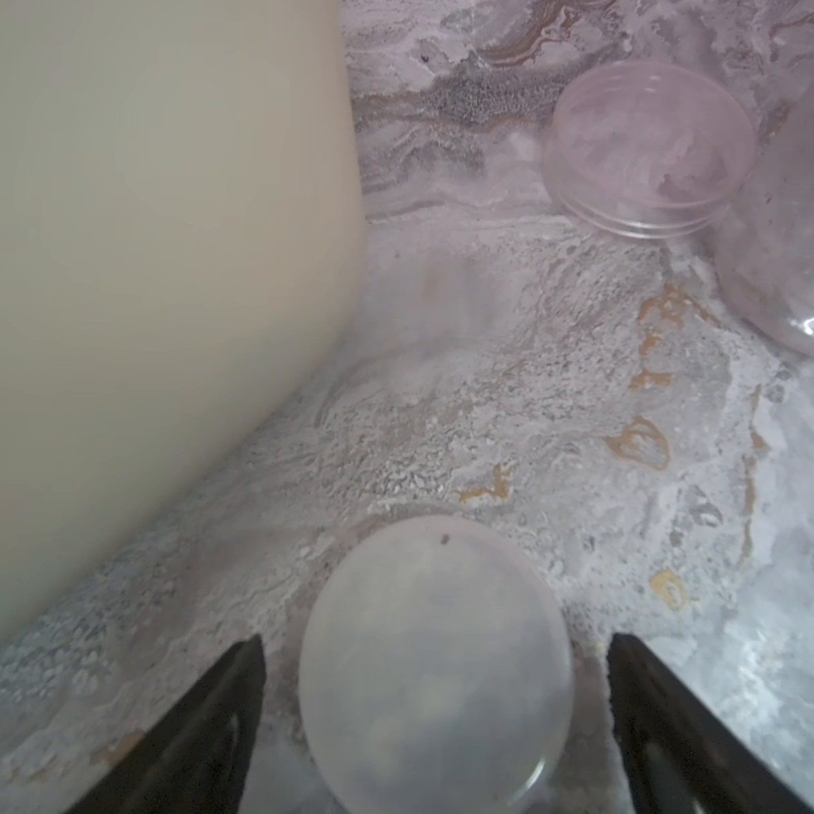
In the wrist camera view, aligning the jaws with the loose lid @ (436,663) takes a move of 0.0 cm to the left and 0.7 cm down.
